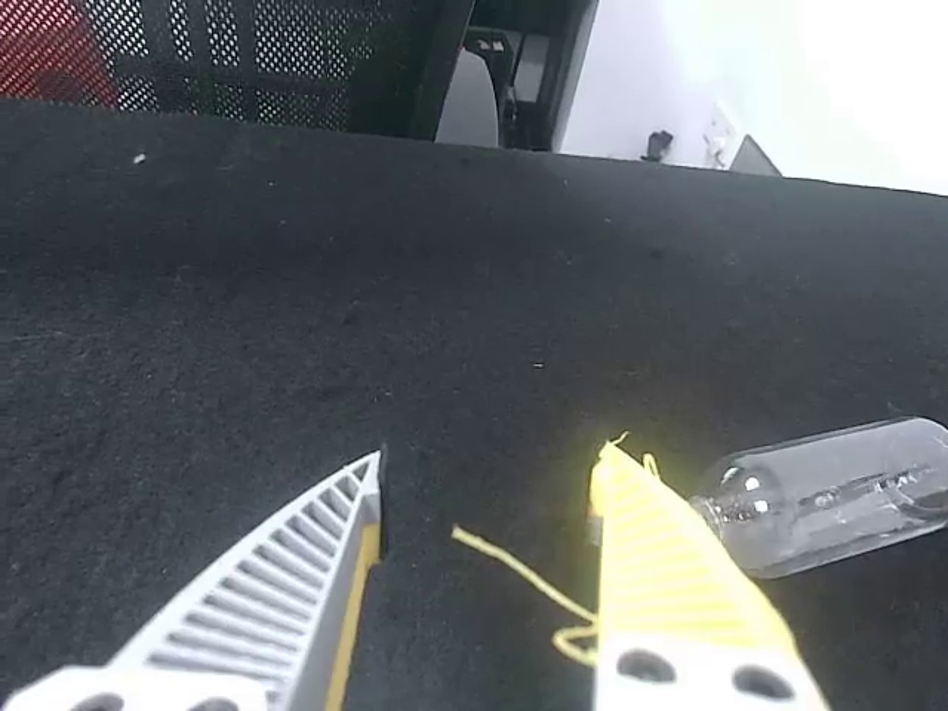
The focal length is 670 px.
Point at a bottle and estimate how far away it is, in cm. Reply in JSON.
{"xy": [802, 504], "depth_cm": 22.8}
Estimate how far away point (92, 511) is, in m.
0.223
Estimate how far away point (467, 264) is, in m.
0.347
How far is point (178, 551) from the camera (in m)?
0.217
